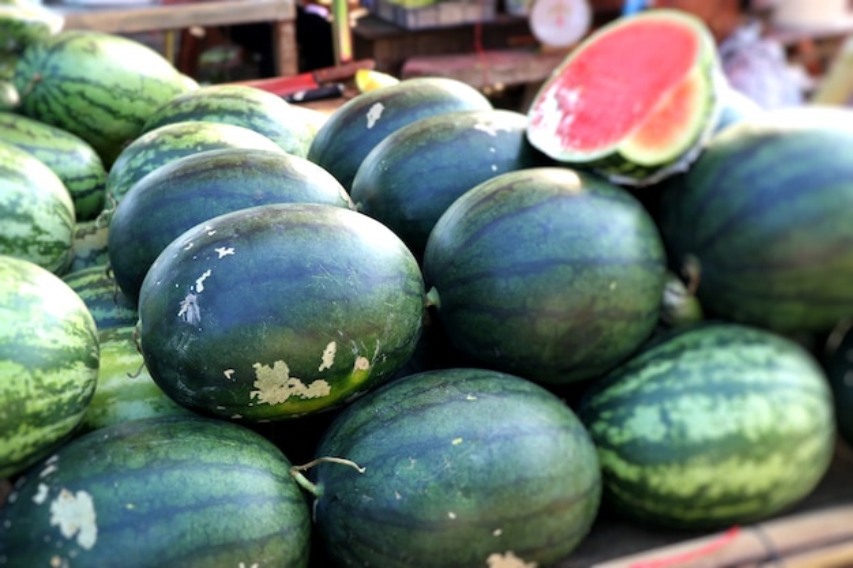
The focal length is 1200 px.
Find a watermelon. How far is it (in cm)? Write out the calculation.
Location: (280, 312)
Endpoints: (141, 337), (421, 285)
Size in pixels = √((421 - 141)² + (337 - 285)²) = 285 px
Real size ≈ 29.4 cm
Distance = focal length × real size / size in pixels = 1200 × 29.4 / 285 = 123.8 cm
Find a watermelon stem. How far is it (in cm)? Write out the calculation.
Location: (314, 462)
Endpoints: (295, 480), (354, 462)
Size in pixels = √((354 - 295)² + (480 - 462)²) = 62 px
Real size ≈ 6.4 cm
Distance = focal length × real size / size in pixels = 1200 × 6.4 / 62 = 123.9 cm
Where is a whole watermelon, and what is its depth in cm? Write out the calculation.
Location: (545, 274)
Endpoints: (423, 263), (662, 285)
Size in pixels = √((662 - 423)² + (285 - 263)²) = 240 px
Real size ≈ 25.5 cm
Distance = focal length × real size / size in pixels = 1200 × 25.5 / 240 = 127.5 cm
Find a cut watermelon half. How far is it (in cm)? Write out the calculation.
Location: (631, 98)
Endpoints: (541, 150), (716, 49)
Size in pixels = √((716 - 541)² + (150 - 49)²) = 202 px
Real size ≈ 22.1 cm
Distance = focal length × real size / size in pixels = 1200 × 22.1 / 202 = 131.3 cm
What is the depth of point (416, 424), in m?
1.220
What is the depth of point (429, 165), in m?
1.455
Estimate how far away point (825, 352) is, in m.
1.245
